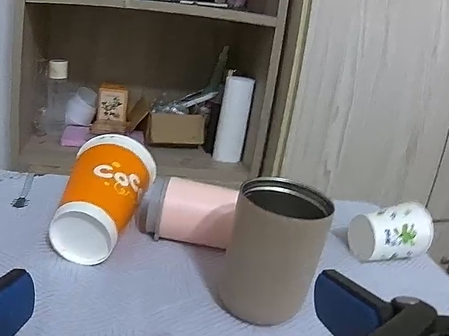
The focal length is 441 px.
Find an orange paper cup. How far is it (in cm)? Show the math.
Position in the image: (102, 199)
Edges: (67, 181), (133, 217)
Apparent size = sqrt((133 - 67)**2 + (217 - 181)**2) = 75 px
Physical size ~ 7.3 cm
Depth = focal length * physical size / apparent size = 441 * 7.3 / 75 = 42.9 cm
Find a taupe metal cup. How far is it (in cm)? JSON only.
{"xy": [272, 248], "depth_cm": 31.6}
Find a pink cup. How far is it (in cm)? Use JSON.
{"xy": [194, 211], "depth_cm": 43.6}
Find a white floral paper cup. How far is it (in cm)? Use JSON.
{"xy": [393, 231], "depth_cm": 44.2}
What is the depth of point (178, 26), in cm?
104.1
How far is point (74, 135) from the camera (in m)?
0.967
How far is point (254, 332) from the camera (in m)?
0.342
